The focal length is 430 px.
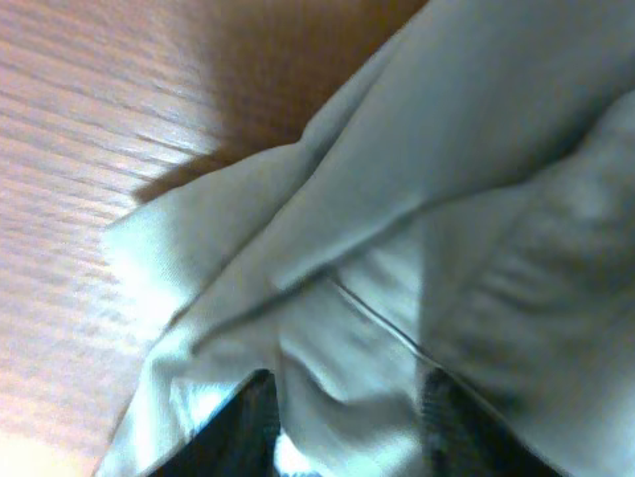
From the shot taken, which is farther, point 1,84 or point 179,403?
point 179,403

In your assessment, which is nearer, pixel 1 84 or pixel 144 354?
pixel 1 84

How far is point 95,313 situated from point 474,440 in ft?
0.319

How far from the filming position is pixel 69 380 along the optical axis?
124 mm

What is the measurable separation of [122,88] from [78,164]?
2.1 cm

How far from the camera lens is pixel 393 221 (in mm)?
100

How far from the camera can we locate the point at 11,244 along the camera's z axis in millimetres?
108

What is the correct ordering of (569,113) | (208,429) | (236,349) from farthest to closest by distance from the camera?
(236,349) → (569,113) → (208,429)

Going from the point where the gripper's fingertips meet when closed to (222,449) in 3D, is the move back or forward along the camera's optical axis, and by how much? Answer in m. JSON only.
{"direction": "back", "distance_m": 0.034}

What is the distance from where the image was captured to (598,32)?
0.274 feet

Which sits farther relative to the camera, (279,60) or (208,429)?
(279,60)

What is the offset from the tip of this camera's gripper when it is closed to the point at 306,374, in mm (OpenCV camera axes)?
(-10, 2, 20)

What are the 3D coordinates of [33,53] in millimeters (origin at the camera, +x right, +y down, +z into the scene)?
(-57, -37, 91)

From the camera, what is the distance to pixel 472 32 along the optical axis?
0.276 feet

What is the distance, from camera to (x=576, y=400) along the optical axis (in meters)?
0.105

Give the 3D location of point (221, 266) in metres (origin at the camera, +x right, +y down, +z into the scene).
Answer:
(-0.023, 0.007, 0.107)

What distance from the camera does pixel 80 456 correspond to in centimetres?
13.5

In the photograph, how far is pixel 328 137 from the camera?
3.70 inches

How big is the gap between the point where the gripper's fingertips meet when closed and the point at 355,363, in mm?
18

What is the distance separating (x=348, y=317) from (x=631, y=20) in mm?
90

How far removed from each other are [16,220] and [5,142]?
0.060 ft

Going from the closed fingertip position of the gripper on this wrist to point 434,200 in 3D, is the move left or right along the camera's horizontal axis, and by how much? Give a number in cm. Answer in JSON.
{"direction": "right", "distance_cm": 2.0}

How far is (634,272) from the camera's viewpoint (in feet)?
0.330

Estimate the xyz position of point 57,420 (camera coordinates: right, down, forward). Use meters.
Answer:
(-0.075, 0.053, 0.129)

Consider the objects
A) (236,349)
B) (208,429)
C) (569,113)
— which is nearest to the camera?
(208,429)

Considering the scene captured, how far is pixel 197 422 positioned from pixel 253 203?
0.211 feet

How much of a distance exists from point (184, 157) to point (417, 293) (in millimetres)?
64
